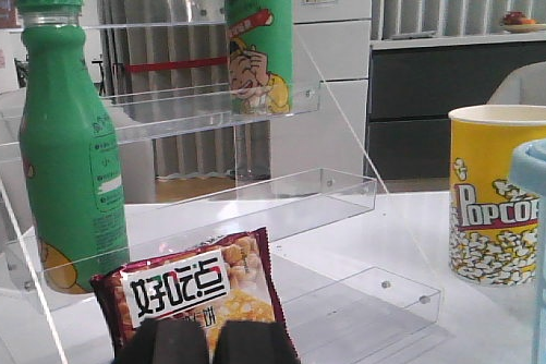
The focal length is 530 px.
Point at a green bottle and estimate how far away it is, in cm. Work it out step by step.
Position in the image: (72, 164)
Opposite edges: (21, 150), (117, 136)
Size in pixels = √((117 - 21)² + (150 - 136)²) = 97 px
True size ≈ 6.5 cm
Depth = focal length · true size / size in pixels = 530 · 6.5 / 97 = 35.5 cm
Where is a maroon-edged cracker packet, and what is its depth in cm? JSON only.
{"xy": [192, 286], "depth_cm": 37.7}
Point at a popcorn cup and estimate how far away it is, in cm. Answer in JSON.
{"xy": [501, 191], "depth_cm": 53.8}
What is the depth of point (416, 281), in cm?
58.3
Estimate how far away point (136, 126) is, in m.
0.460
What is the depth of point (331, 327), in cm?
52.3
